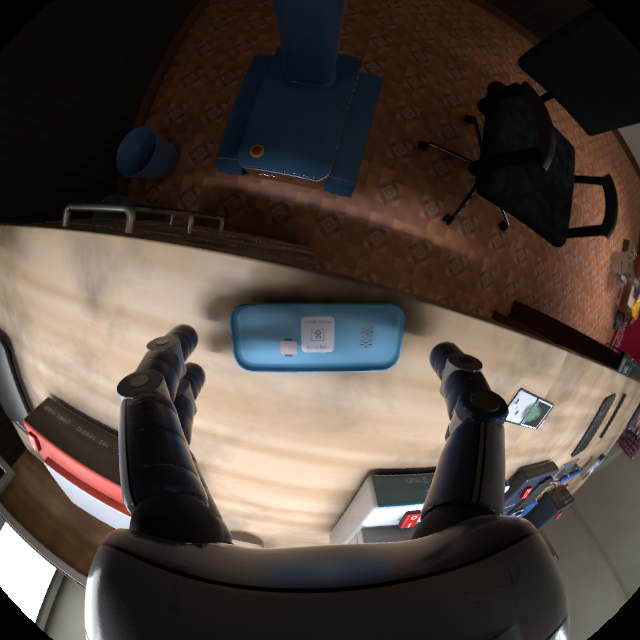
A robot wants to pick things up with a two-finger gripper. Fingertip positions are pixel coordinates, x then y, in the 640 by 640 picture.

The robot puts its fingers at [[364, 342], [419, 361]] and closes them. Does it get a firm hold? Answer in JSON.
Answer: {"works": true}

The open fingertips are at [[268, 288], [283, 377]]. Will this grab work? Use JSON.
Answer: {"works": true}

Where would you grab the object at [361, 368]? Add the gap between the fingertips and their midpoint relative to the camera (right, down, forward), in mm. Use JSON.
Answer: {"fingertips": [[316, 382], [319, 282]], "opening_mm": 70, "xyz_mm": [-1, 10, 159]}

